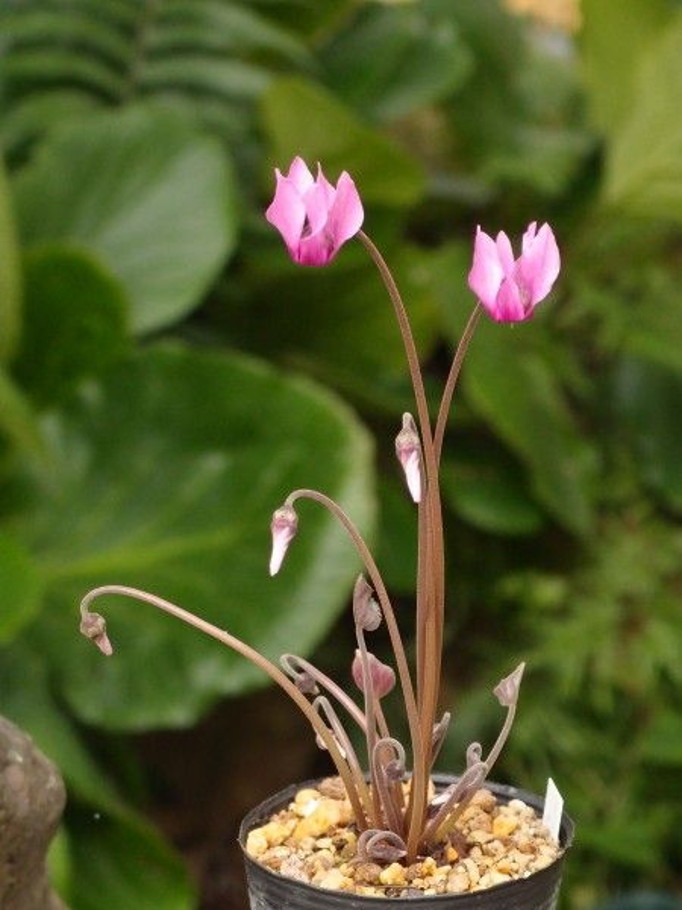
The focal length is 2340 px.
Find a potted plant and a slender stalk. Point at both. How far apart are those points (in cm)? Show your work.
Potted plant: pixel (384, 795), depth ~ 54.1 cm
Slender stalk: pixel (431, 558), depth ~ 52.6 cm
Offset across the image ~ 5.6 cm
Depth offset = 54.1 - 52.6 = 1.5 cm
Distance = sqrt(offset across the image**2 + depth offset**2) = sqrt(5.6**2 + 1.5**2) = 5.8 cm
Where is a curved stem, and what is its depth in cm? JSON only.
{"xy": [396, 646], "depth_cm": 54.0}
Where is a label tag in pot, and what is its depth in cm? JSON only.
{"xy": [553, 809], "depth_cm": 55.1}
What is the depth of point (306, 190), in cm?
49.2
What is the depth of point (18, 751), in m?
0.573
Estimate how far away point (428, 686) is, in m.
0.539
